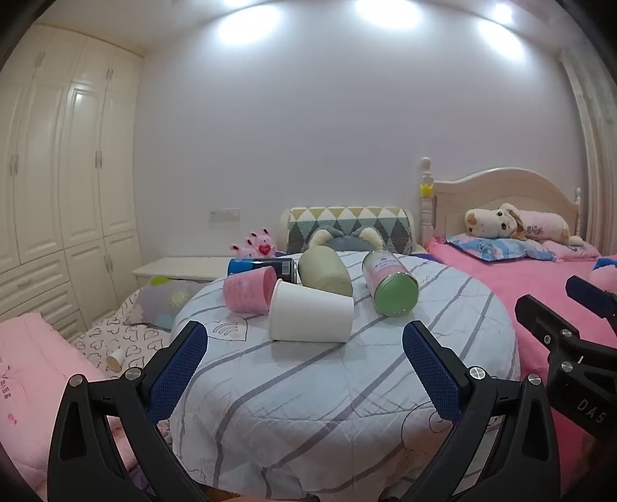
- Splitting the image with a vertical line between the pink cup at (x=247, y=292) and the green-lidded jar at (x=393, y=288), is the pink cup at (x=247, y=292) in the right or left part?
(1) left (2) right
- 1
- After the wrist spins the camera half a turn around its viewing axis, where would the green-lidded jar be relative to the pink cup at (x=247, y=292): left or right?
(1) right (2) left
- 2
